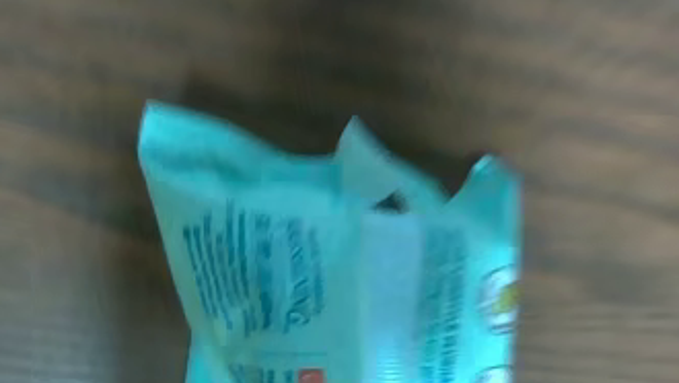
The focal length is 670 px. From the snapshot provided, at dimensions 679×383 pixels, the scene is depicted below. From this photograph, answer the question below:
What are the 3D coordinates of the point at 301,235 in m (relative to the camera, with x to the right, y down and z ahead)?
(-0.008, 0.009, 0.134)

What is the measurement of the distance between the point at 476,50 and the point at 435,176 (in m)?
0.032

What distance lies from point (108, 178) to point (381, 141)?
0.063 m

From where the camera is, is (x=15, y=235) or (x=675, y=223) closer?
(x=15, y=235)

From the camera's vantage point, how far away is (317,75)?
0.156 metres

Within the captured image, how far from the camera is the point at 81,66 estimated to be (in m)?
0.148

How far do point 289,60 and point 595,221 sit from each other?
0.082 m

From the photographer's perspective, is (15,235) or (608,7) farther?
(608,7)

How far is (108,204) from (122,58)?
0.109 ft

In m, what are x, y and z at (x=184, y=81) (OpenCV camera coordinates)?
(-0.035, -0.025, 0.151)

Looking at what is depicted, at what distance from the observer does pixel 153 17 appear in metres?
0.152

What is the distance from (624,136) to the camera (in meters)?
0.165

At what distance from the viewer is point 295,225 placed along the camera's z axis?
5.28 inches

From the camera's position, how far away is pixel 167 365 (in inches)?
5.69

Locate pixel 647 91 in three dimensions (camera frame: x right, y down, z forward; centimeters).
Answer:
(7.4, -2.4, 16.8)

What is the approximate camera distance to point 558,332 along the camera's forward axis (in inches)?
6.24

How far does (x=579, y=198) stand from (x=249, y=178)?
0.079 m

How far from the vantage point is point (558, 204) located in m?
0.161

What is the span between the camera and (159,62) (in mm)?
151
